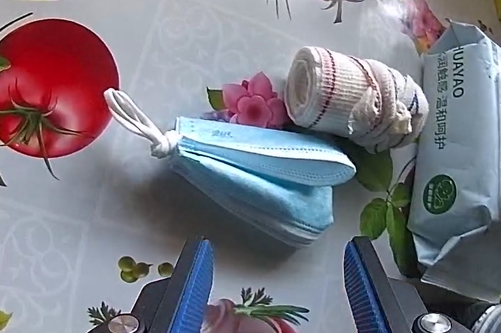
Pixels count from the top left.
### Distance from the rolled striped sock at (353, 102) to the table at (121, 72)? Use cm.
11.4 centimetres.

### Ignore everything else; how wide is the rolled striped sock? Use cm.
4.4 centimetres.

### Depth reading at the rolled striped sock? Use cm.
19.4 centimetres.

